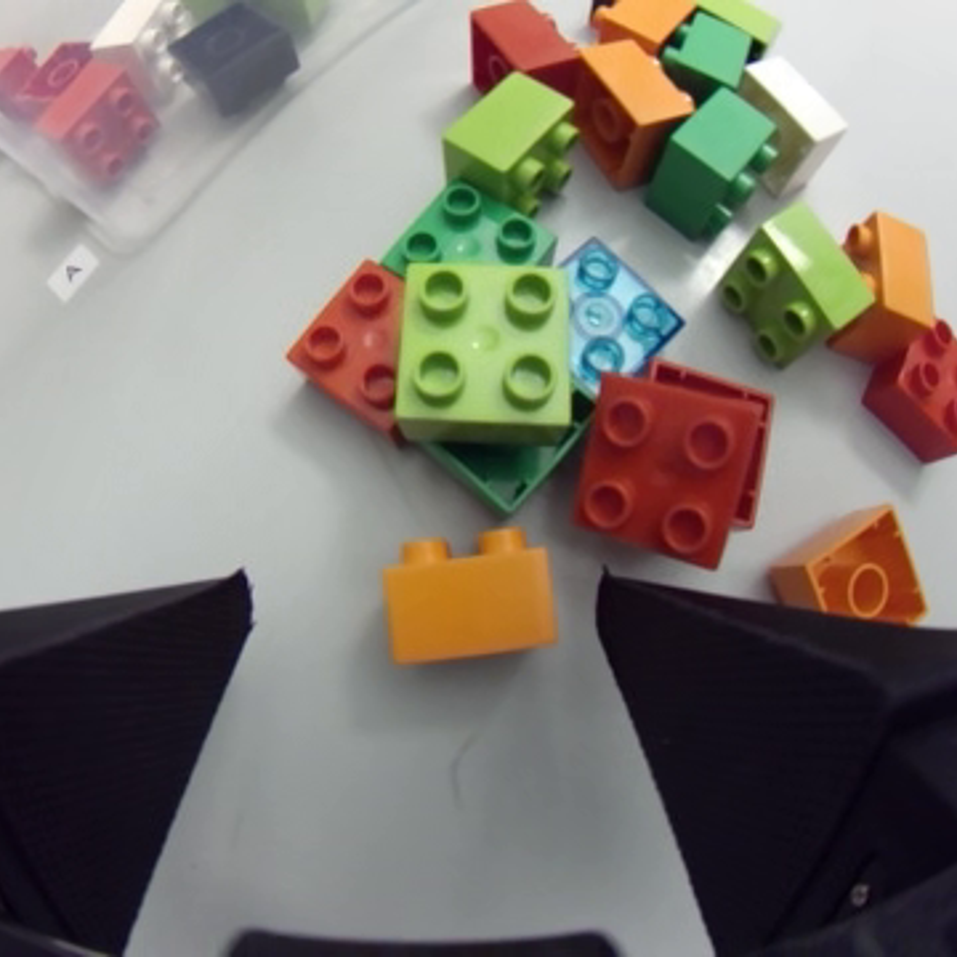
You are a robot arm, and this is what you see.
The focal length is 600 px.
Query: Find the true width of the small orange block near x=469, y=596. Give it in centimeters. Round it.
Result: About 2cm.
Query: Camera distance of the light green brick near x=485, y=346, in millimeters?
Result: About 108mm.
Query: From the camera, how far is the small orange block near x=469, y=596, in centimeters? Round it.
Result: About 11cm.
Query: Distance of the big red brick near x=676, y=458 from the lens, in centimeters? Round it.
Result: About 10cm.
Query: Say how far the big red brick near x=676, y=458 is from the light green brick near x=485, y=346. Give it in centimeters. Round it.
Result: About 4cm.
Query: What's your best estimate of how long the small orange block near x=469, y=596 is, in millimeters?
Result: About 32mm.
